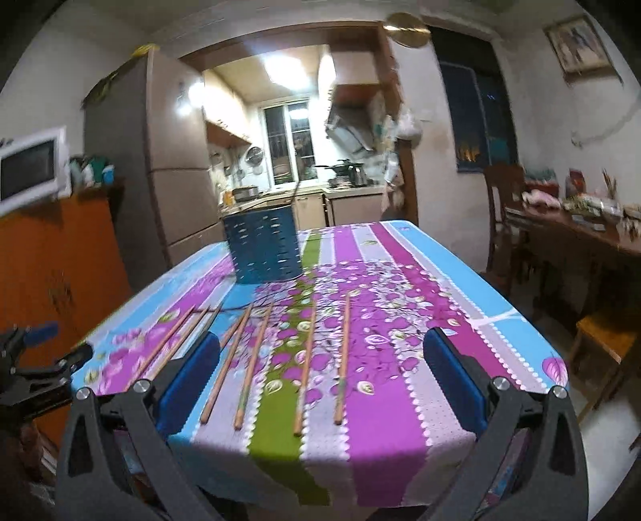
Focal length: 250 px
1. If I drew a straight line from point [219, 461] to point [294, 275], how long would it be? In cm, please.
36.4 cm
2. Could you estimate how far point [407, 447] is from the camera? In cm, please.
About 14.0 cm from the camera.
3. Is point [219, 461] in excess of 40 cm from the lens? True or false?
False
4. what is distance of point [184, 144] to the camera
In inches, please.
Somewhere near 41.4 in.
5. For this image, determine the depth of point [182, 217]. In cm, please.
Depth: 106.9 cm.
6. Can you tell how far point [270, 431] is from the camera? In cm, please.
Depth: 17.1 cm.
